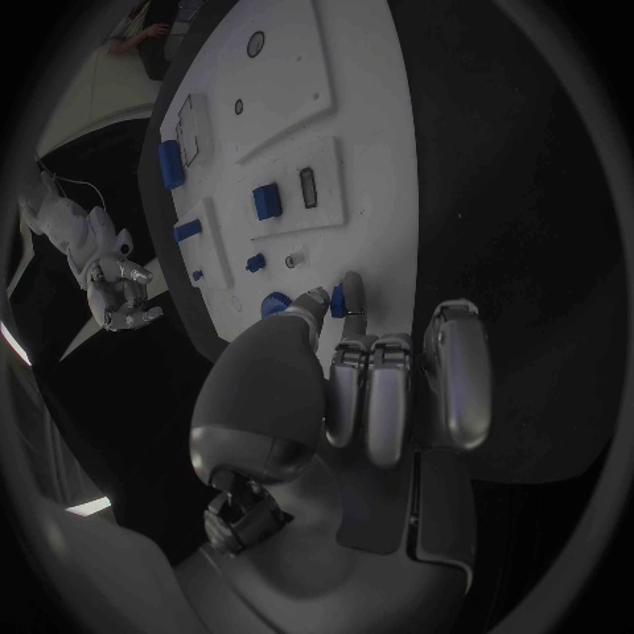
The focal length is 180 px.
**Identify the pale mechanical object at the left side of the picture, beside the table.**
It is a white robotic arm with a robotic hand at its end.

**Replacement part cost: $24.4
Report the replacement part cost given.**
$24.4

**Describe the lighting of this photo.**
The photo is dim, with dark shadowed edges all around the frame.

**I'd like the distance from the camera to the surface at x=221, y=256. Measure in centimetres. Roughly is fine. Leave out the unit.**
22

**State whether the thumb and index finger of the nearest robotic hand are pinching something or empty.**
They are pinching a small blue object.

